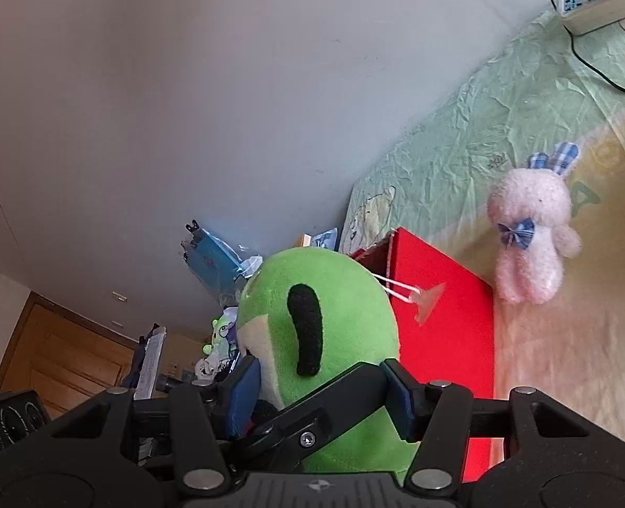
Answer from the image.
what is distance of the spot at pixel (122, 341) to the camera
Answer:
Approx. 2544 mm.
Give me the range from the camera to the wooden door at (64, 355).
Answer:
Approx. 2281 mm.
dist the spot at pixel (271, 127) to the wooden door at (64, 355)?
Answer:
Approx. 2447 mm.
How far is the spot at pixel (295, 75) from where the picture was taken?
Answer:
Approx. 664 mm.
